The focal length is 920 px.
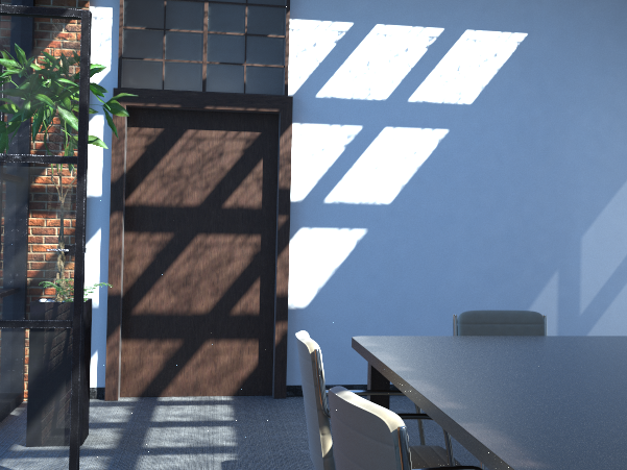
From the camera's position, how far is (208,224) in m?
7.55

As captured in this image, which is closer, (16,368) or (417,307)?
(16,368)

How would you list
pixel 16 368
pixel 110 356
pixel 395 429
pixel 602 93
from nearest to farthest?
pixel 395 429, pixel 16 368, pixel 110 356, pixel 602 93

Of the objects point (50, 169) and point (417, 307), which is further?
point (417, 307)

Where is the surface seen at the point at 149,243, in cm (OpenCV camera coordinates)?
(-130, 6, 750)

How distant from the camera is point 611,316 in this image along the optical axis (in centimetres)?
785

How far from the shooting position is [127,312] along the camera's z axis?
24.6ft

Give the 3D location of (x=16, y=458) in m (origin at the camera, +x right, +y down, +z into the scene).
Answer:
(-1.48, 1.12, 4.80)

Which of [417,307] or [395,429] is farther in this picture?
[417,307]

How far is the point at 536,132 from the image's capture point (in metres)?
7.77

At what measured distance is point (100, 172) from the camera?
7.40 meters

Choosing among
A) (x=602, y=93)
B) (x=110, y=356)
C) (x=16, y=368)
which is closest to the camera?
(x=16, y=368)

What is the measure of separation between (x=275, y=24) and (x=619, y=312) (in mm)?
3807

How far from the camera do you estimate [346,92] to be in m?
7.60

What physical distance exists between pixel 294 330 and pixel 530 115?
270 cm

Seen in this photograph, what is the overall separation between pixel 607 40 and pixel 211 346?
14.0 feet

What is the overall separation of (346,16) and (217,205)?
189 centimetres

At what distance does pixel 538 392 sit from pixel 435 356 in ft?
3.00

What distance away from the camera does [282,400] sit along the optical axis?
740 cm

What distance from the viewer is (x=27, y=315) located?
480 cm

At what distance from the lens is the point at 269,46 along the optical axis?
24.5 ft

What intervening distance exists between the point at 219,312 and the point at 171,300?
0.39 m

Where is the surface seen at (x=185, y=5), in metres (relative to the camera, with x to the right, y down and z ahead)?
(-1.02, -1.83, 7.41)
